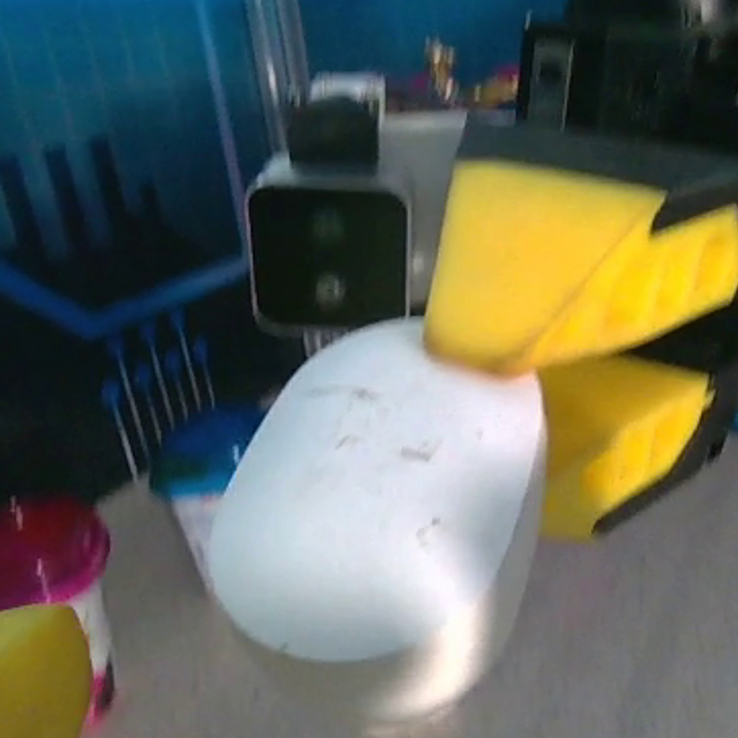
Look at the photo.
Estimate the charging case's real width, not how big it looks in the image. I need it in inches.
1.6 inches

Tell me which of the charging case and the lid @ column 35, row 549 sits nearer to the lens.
the charging case

